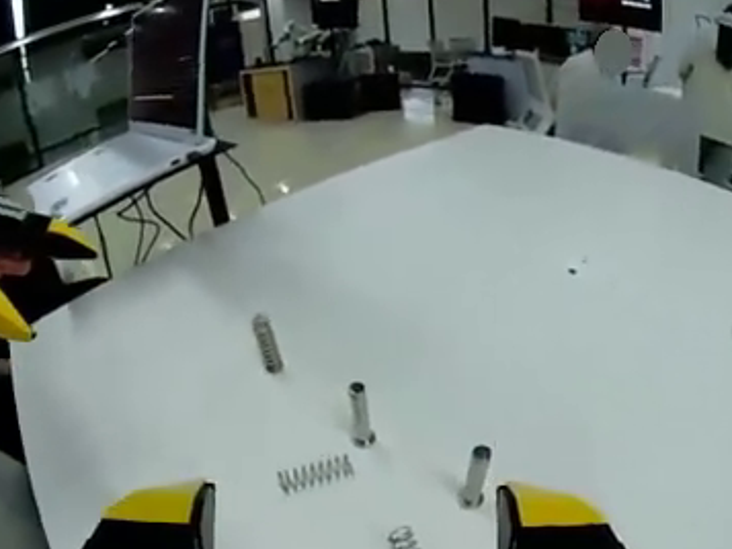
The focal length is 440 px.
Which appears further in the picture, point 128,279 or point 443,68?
point 443,68

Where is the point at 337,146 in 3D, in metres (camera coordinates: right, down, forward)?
(-0.251, -1.163, 3.808)

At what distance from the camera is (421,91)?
5213 millimetres

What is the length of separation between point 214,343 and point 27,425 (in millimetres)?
227

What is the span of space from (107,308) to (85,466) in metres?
0.259

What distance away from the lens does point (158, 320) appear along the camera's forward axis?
0.460 m

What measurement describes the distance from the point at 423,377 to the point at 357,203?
39.3 cm

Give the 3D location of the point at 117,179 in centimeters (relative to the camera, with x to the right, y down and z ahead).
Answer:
(-32.7, -13.2, 50.1)

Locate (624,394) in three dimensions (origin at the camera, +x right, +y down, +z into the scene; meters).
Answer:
(0.222, 0.098, 0.313)

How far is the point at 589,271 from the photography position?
18.77 inches

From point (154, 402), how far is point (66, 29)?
624.6cm

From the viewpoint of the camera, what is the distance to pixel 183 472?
0.286 m

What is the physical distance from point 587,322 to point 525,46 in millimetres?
5271

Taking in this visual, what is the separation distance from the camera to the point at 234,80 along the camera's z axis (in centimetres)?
544.6

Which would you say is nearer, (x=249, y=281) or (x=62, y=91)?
(x=249, y=281)

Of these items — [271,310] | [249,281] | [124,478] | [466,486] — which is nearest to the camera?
[466,486]

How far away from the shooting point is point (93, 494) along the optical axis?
0.859 feet

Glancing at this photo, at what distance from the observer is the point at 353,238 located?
0.590 meters

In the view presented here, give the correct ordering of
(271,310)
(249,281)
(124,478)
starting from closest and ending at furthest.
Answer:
(124,478)
(271,310)
(249,281)

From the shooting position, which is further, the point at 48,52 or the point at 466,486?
the point at 48,52

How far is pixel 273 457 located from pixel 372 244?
13.02 inches

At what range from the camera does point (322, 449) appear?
0.994 feet

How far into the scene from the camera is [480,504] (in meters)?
0.251
